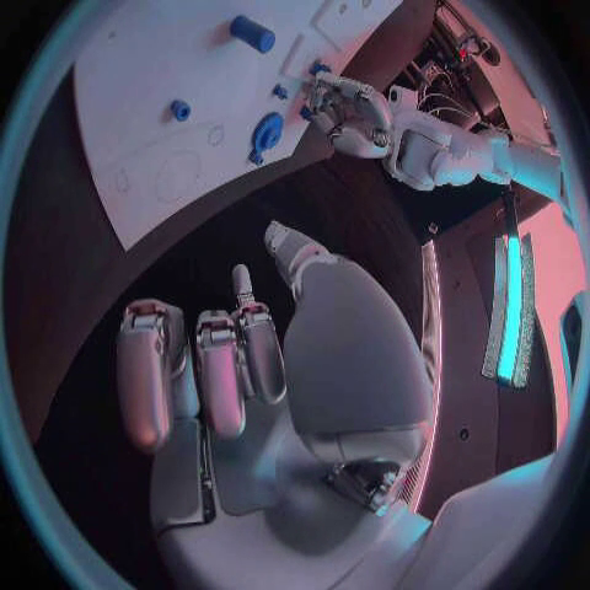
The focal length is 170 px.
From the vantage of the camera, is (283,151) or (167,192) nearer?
(167,192)

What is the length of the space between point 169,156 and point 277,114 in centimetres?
17.1

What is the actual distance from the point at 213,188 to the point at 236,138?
3.11 inches

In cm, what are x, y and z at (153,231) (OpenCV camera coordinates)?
(-20.8, -7.7, 19.2)

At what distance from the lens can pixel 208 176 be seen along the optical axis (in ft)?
0.676

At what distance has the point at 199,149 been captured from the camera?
6.07 inches

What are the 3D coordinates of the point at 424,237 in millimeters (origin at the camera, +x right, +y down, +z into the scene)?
(2101, -721, 2040)

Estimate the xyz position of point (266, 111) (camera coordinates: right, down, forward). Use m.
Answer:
(-0.036, -0.218, 0.185)

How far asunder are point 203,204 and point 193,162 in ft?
0.364

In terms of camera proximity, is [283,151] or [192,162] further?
[283,151]

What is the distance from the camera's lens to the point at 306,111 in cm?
23.6

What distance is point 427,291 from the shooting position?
1594 mm

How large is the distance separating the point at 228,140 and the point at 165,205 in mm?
111

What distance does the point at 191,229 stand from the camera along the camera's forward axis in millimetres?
283

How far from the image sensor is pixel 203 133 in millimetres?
140

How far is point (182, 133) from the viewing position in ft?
0.387

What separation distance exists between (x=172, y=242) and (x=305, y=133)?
1.198 feet

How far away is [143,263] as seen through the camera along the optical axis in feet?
0.688

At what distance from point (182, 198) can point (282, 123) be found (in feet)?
0.610

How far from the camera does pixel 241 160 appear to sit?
0.241 metres
